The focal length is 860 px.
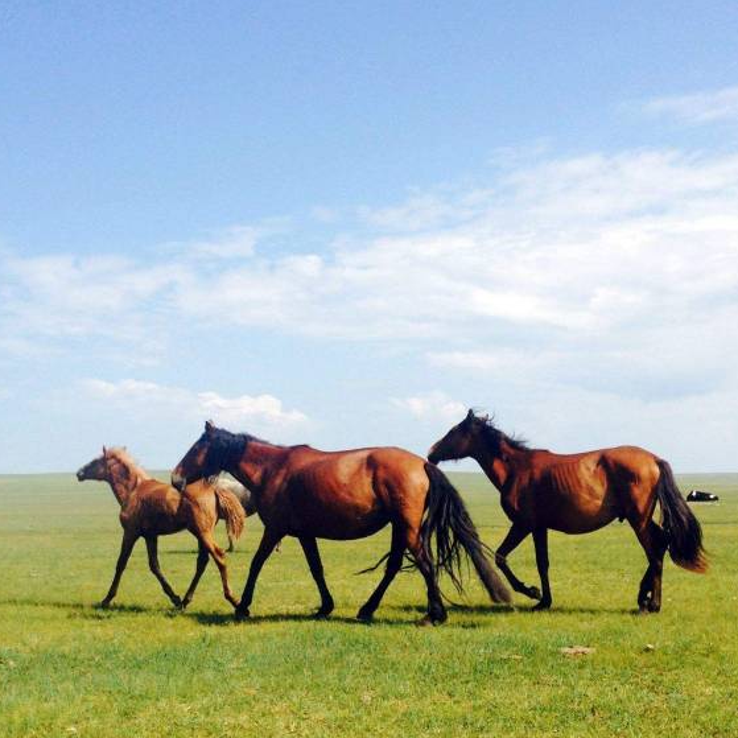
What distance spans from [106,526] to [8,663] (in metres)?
36.9

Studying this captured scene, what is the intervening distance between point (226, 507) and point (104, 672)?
8514 millimetres

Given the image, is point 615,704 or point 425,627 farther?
point 425,627

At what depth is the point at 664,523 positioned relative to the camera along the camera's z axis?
13618 millimetres

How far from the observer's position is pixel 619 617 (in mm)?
13052

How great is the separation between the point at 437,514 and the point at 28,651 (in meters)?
5.90

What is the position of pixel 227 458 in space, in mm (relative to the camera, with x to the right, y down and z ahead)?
(-2302, 1471, 14129)

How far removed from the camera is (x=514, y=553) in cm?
2445

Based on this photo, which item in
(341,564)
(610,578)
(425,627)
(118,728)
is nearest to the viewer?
(118,728)

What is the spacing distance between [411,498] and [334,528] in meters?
1.33

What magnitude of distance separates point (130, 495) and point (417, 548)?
20.9 ft

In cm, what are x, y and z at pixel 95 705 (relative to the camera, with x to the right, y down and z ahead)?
(-276, 340, 881)

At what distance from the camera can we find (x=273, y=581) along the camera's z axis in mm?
19018

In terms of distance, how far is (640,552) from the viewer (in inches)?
956

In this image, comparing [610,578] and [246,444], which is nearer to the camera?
[246,444]

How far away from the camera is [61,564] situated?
2476 centimetres

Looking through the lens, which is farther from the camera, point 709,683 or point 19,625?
point 19,625

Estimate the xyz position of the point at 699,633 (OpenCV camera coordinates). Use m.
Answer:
(4.46, 3.58, 11.60)

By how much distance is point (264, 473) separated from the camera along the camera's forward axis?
13891 millimetres

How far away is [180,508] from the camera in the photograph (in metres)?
15.5

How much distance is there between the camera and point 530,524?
46.7ft

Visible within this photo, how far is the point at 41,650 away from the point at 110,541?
23.5 m

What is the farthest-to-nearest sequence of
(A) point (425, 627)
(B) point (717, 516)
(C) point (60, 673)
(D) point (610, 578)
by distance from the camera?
1. (B) point (717, 516)
2. (D) point (610, 578)
3. (A) point (425, 627)
4. (C) point (60, 673)
